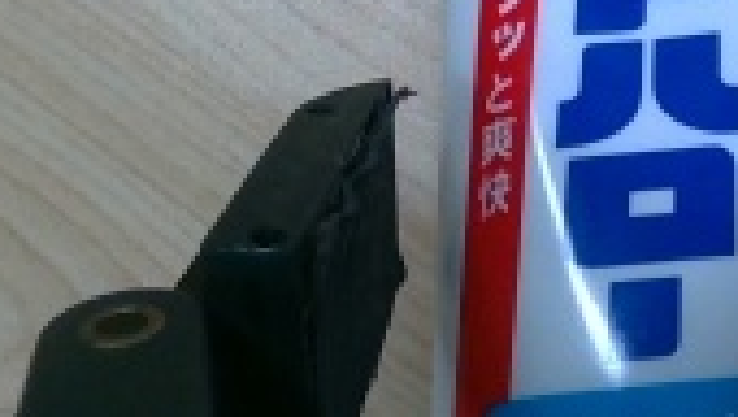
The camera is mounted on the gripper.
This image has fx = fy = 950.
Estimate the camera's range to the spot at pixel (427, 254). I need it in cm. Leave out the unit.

13.0

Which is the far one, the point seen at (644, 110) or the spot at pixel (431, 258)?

spot at pixel (431, 258)

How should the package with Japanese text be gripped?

Gently, by its sides

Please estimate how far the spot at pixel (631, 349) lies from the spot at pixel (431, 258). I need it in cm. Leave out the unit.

4.3

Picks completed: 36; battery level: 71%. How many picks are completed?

36 picks have been completed.

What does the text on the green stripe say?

The stripe is red; it ends in 爽快

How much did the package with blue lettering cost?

I can't tell its price from the photo.

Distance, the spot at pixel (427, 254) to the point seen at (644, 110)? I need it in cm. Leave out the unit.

4.3

